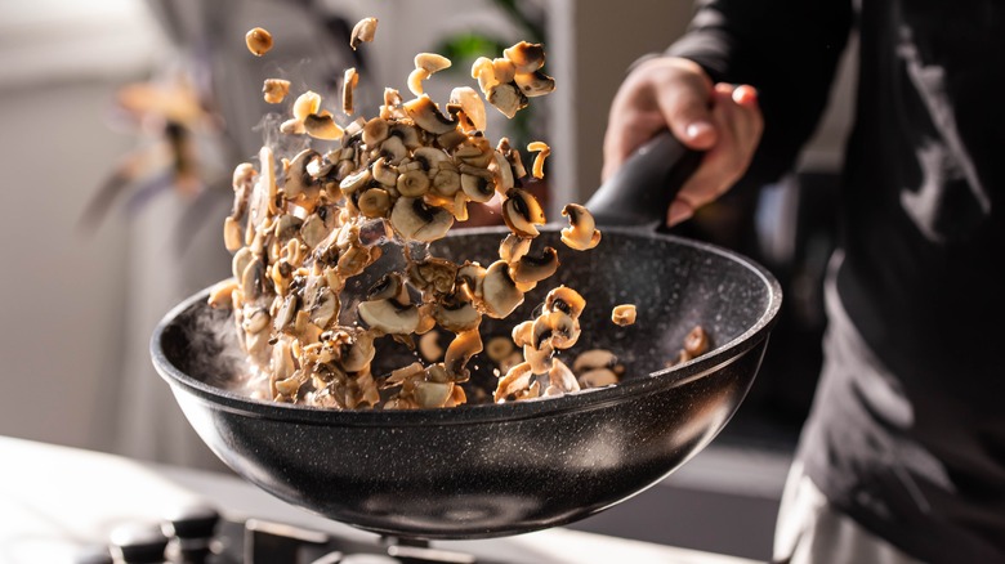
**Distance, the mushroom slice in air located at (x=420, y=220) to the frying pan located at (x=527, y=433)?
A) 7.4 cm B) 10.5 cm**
B) 10.5 cm

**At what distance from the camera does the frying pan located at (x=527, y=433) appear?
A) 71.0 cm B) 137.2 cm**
A) 71.0 cm

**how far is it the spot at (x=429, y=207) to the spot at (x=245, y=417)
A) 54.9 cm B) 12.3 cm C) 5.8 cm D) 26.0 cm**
B) 12.3 cm

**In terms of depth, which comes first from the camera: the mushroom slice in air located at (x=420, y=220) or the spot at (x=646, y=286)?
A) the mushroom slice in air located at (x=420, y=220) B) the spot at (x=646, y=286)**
A) the mushroom slice in air located at (x=420, y=220)

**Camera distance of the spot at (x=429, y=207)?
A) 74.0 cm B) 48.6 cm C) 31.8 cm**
A) 74.0 cm

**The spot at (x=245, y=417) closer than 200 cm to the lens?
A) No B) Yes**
B) Yes

